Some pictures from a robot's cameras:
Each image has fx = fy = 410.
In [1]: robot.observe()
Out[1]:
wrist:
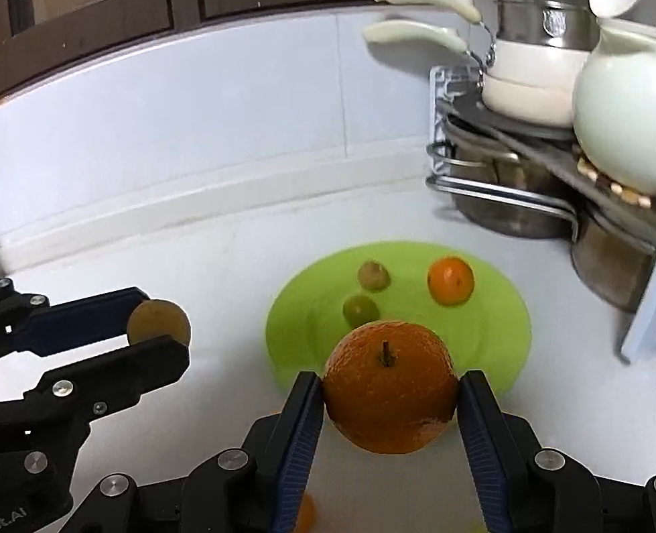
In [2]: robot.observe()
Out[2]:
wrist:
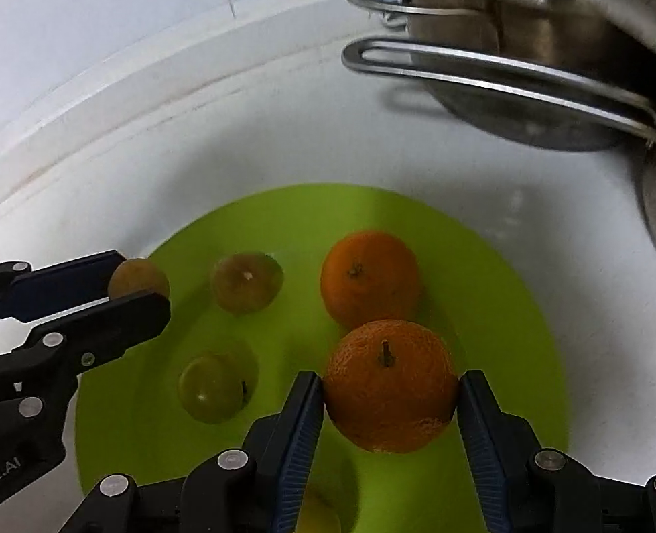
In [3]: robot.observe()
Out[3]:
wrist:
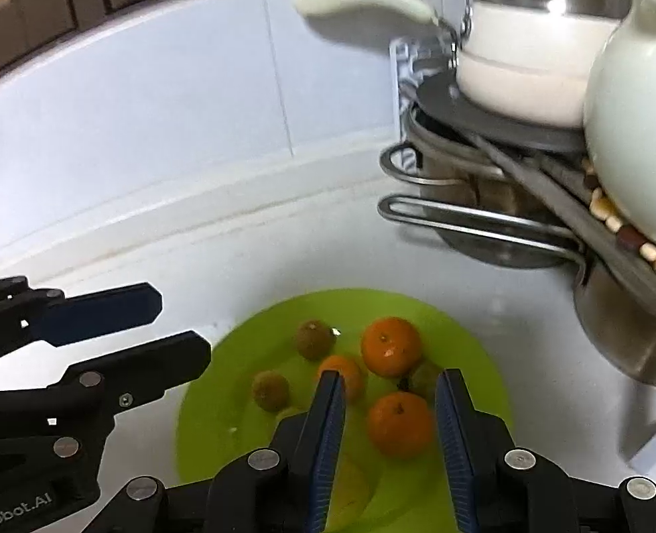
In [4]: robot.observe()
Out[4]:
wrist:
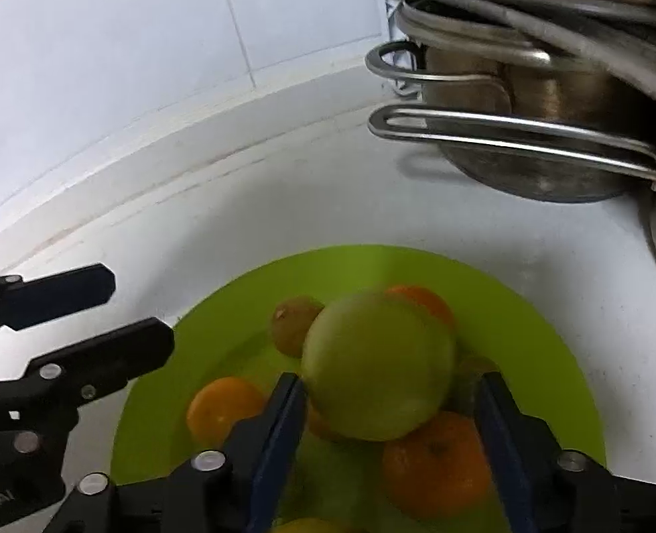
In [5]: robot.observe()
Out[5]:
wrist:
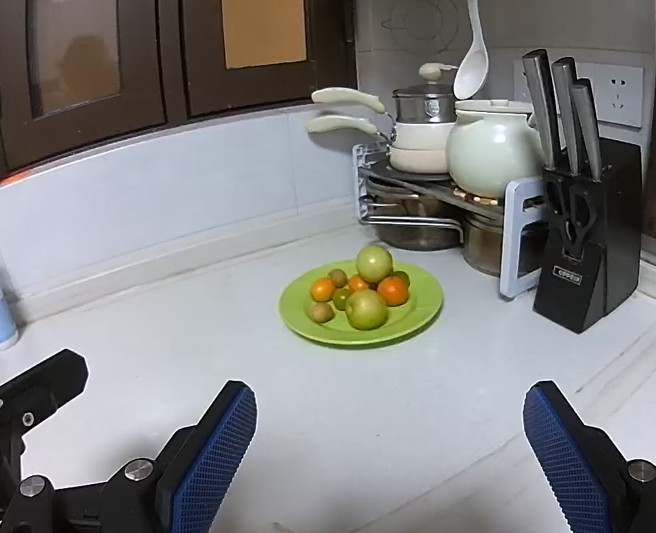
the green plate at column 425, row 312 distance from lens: 20 inches
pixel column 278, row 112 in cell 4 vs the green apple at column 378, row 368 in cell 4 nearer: The green apple at column 378, row 368 in cell 4
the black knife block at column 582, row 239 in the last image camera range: 16 inches
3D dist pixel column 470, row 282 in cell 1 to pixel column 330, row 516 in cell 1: 9 inches
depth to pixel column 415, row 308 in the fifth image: 21 inches
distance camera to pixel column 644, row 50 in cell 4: 4 inches
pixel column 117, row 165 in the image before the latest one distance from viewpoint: 13 inches
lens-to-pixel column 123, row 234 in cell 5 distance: 27 inches
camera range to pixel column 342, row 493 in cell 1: 9 inches
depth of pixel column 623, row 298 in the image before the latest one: 7 inches
